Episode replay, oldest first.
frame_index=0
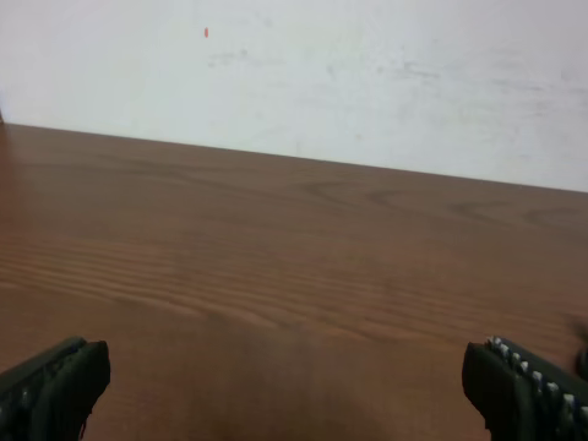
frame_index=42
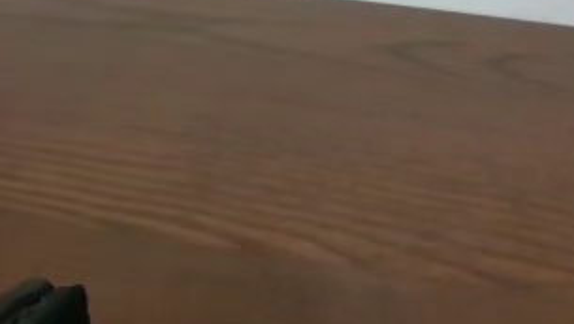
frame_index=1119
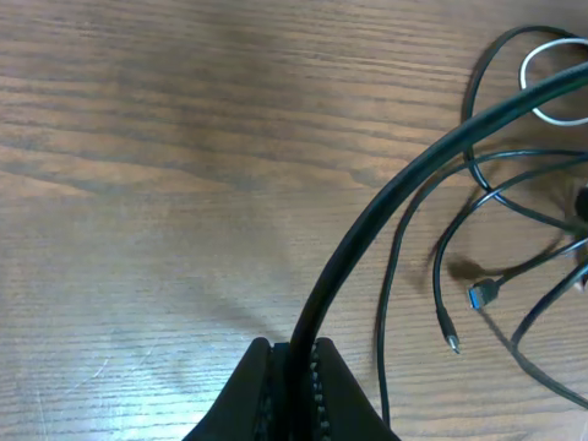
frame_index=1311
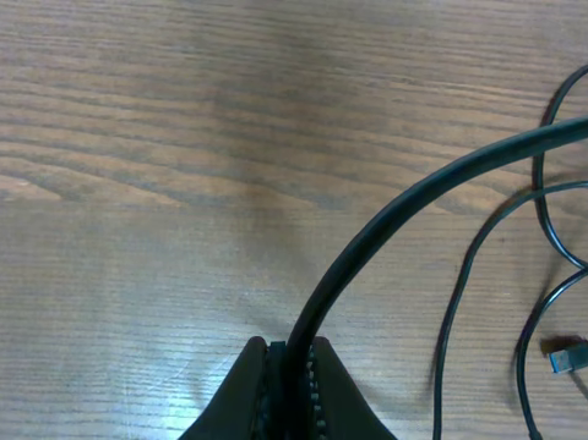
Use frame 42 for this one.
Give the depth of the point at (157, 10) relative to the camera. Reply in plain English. About 58.0 cm.
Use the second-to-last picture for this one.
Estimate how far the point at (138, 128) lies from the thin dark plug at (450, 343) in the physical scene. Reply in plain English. I get 25.0 cm.
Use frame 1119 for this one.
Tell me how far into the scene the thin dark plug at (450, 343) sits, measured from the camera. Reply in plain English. I'd say 27.5 cm.
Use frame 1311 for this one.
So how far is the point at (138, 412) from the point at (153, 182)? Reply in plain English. They're about 14.0 cm apart.
